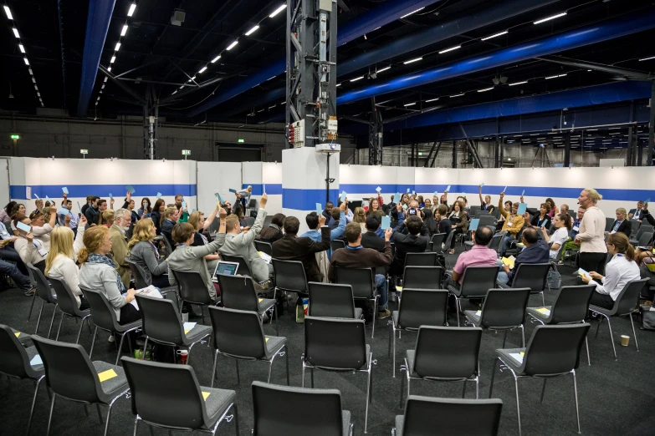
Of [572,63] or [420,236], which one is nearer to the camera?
[420,236]

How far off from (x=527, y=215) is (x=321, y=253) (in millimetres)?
4600

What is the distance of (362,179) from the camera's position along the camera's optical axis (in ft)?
52.3

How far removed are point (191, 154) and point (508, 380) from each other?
21866mm

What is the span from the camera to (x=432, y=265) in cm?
543

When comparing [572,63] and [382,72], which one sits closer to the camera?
[572,63]

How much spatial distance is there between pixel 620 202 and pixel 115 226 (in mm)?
14520

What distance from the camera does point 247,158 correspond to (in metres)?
24.7

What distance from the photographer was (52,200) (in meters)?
12.0

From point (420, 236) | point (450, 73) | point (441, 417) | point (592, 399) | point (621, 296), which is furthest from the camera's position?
point (450, 73)

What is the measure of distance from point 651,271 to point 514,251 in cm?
293

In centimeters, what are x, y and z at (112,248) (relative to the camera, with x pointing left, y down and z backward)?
(251, 36, -466)

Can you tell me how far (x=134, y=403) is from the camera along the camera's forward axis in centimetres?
232

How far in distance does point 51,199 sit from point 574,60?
51.1ft

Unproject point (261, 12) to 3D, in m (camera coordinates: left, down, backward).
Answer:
(1.51, -4.70, -9.09)

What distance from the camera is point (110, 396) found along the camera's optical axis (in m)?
2.48

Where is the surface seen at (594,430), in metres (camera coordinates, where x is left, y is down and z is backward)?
(-1.97, 1.57, -2.95)

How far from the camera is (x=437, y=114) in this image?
19.2 metres

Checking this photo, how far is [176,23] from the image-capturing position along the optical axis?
29.3 ft

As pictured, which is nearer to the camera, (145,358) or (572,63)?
(145,358)

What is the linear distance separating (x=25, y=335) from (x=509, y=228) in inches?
331

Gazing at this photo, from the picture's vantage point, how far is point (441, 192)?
1800 centimetres

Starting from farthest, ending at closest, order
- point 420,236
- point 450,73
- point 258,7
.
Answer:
point 450,73, point 258,7, point 420,236
